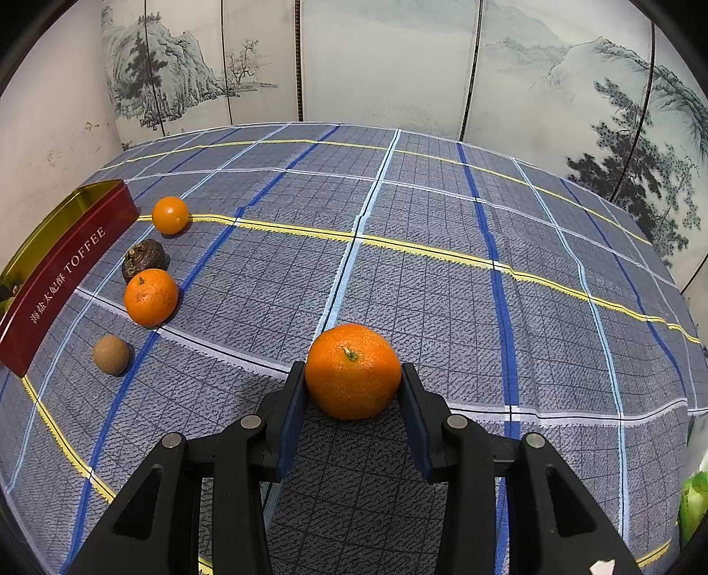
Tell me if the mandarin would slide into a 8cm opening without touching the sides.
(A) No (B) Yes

B

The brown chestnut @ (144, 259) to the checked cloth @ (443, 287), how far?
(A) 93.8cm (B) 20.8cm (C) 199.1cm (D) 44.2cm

B

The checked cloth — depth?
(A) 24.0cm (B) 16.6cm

B

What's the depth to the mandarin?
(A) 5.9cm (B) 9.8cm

B

